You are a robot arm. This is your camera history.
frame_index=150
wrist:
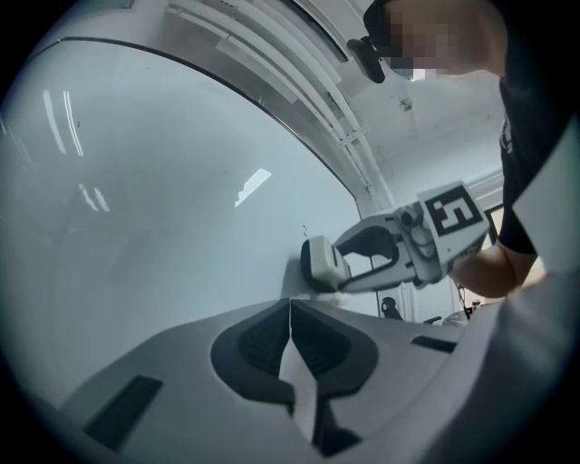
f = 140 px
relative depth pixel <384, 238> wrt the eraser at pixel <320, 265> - 4.0 centimeters.
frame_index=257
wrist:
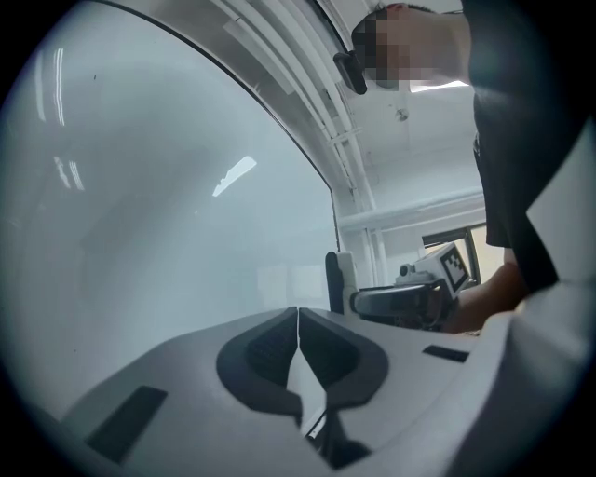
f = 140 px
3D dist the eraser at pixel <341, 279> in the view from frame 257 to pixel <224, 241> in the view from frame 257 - 15.2 centimeters.
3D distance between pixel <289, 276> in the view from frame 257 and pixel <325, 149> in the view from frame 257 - 265.9 centimeters.
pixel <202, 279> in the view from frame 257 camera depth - 13.2 centimeters.
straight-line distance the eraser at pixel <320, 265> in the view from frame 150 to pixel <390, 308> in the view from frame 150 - 191.2 centimeters.
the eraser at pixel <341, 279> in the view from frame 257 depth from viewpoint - 16.1 centimeters.
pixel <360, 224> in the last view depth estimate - 192.3 centimeters.
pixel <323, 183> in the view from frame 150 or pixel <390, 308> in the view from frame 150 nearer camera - Pixel <323, 183> in the view from frame 150.
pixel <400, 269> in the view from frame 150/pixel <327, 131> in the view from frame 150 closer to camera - Pixel <400, 269> in the view from frame 150.
